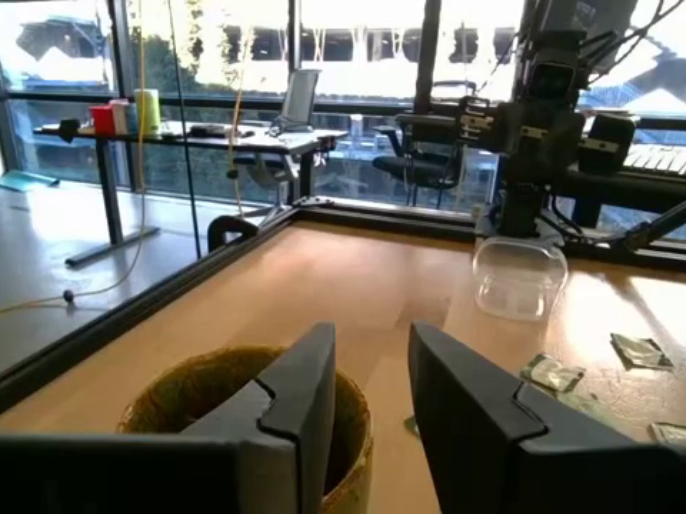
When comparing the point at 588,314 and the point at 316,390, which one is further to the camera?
the point at 588,314

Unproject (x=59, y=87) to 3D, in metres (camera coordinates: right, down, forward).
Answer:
(-2.036, -1.214, 3.191)

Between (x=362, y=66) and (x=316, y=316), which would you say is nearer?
(x=316, y=316)

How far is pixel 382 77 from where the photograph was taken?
2.424 meters

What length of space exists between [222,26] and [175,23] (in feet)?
0.879

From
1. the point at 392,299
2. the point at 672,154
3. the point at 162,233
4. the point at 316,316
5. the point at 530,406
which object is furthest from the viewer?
the point at 162,233

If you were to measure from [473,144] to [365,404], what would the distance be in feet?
1.476

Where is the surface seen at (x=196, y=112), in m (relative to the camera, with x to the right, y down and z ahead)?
(-0.903, -0.890, 2.797)

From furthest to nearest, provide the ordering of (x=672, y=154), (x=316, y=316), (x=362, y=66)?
(x=362, y=66)
(x=672, y=154)
(x=316, y=316)

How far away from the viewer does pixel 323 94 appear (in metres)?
2.540

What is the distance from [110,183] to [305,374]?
2689 millimetres

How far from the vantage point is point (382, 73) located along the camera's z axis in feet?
7.934

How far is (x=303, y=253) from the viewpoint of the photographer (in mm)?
637

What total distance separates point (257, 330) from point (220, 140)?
51.89 inches

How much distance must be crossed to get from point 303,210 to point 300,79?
5.217ft

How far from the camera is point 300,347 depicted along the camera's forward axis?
8.9 cm

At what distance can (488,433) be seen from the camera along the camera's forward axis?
0.218ft

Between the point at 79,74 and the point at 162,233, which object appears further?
the point at 79,74

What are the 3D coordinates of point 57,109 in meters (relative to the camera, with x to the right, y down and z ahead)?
(-2.088, -1.082, 3.256)

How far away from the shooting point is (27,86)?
326.3cm

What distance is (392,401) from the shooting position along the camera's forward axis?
36.3cm

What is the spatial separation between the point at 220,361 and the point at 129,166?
338.4cm

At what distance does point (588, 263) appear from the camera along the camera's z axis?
0.650 meters
